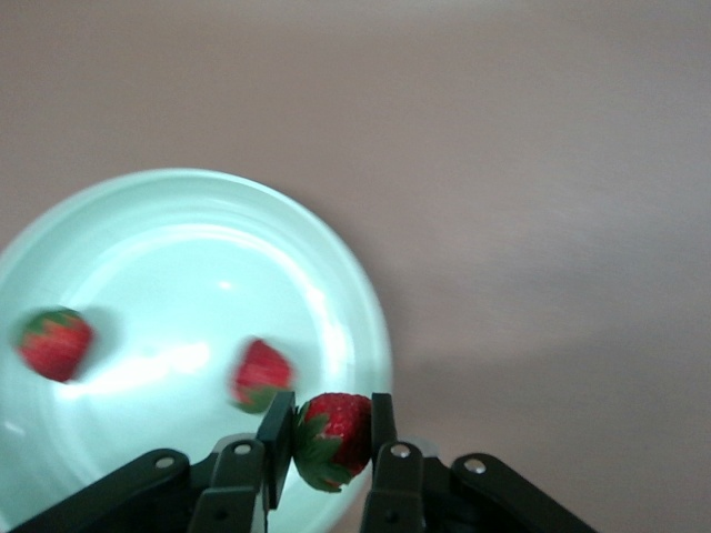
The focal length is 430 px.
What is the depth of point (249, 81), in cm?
25.1
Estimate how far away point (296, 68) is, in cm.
25.4
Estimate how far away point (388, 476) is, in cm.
10.4
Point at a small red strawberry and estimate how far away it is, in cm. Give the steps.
Location: (56, 339)
Edge pixels: (25, 324), (82, 357)
Span in pixels = sqrt((82 - 25)^2 + (357 - 324)^2) = 66 px
Physical span ≈ 2.9 cm
Depth = focal length * physical span / span in pixels = 430 * 2.9 / 66 = 18.9 cm
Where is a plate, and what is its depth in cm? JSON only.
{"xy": [186, 263], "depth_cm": 22.9}
